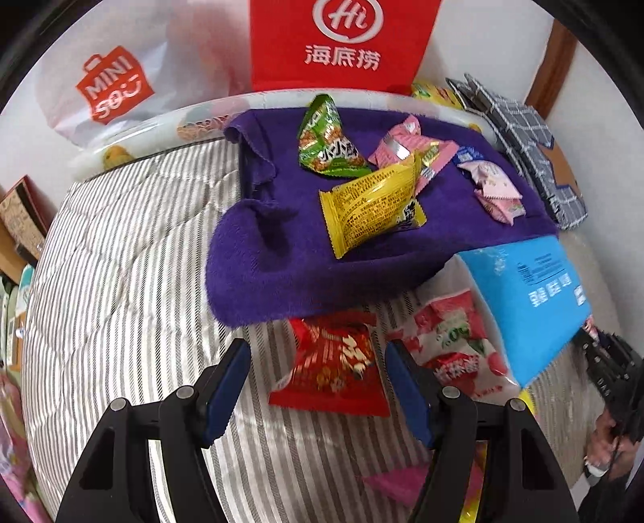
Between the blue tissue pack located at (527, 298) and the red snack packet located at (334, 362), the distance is 11.8 centimeters.
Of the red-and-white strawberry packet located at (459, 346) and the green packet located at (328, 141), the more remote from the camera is the green packet.
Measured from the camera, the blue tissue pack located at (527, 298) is 10.5 centimeters away.
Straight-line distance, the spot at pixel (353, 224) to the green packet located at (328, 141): 9.1 centimeters.
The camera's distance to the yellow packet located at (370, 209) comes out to 14.8 centimeters.
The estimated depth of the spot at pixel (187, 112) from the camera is 19.3 centimeters.
